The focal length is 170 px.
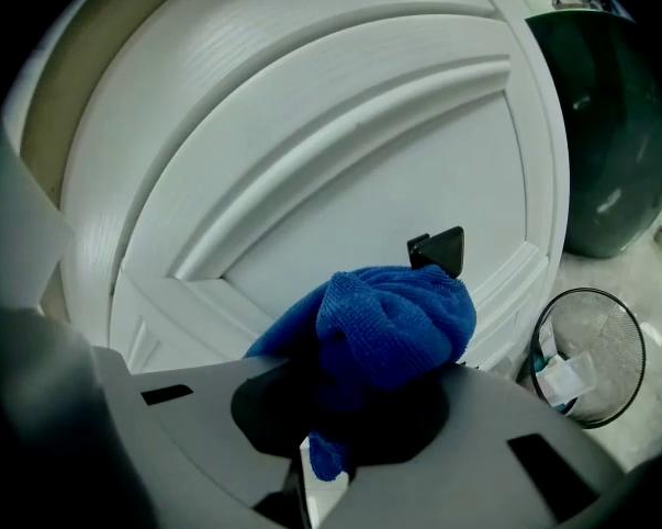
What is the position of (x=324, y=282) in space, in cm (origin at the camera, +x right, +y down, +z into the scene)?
(-0.3, 0.8, 7.6)

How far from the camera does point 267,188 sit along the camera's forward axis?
4.9 centimetres

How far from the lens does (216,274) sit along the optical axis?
2.38 inches

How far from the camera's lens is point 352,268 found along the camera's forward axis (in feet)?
0.256

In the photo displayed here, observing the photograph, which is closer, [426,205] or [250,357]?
[426,205]

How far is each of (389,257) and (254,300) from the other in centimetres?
6.2

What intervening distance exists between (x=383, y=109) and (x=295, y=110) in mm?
28

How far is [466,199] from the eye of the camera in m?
0.057

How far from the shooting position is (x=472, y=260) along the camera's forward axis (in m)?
0.073

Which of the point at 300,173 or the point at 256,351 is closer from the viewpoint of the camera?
the point at 300,173

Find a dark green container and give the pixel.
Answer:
[621, 123]

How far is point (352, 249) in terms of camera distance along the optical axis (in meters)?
0.062

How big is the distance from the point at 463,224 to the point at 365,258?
0.051 meters

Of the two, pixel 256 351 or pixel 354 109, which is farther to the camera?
pixel 256 351

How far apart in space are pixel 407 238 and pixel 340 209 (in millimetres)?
30

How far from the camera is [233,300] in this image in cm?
6.7

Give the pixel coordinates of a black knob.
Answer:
(440, 248)

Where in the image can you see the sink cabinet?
(315, 167)

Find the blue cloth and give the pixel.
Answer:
(393, 321)

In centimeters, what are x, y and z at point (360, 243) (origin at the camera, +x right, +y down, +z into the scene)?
(1.1, -0.8, 6.1)

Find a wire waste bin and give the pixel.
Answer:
[588, 356]

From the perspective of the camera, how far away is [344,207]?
2.16 inches
